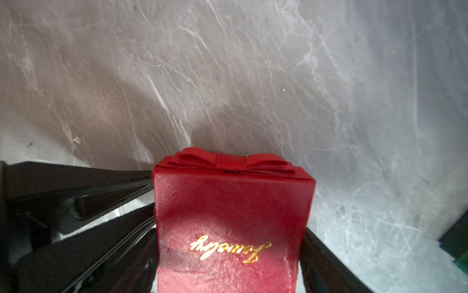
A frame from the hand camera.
What is the current distance between the fingertips and the lid @ (233, 215), in m?

about 0.017 m

